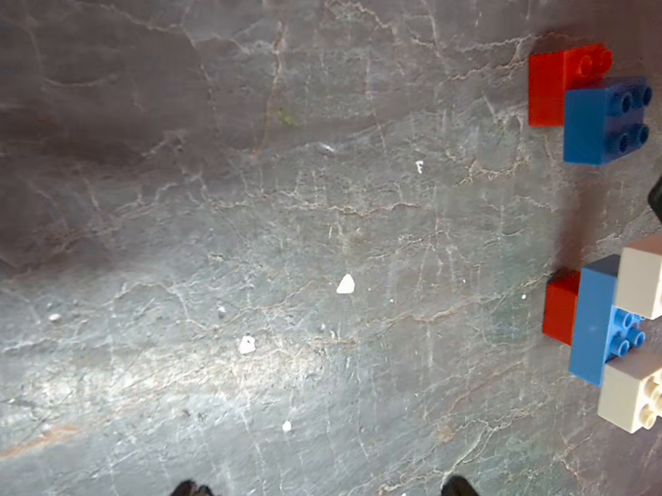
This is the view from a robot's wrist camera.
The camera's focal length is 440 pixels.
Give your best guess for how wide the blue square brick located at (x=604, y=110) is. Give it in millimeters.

The real-world width of the blue square brick located at (x=604, y=110) is close to 35 millimeters.

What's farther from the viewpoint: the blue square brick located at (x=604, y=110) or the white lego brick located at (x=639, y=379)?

In terms of distance to the camera, between the blue square brick located at (x=604, y=110) and the white lego brick located at (x=639, y=379) the larger belongs to the white lego brick.

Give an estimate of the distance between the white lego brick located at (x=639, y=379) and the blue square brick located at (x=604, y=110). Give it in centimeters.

The direct distance between the white lego brick located at (x=639, y=379) and the blue square brick located at (x=604, y=110) works out to 13.3 centimeters.

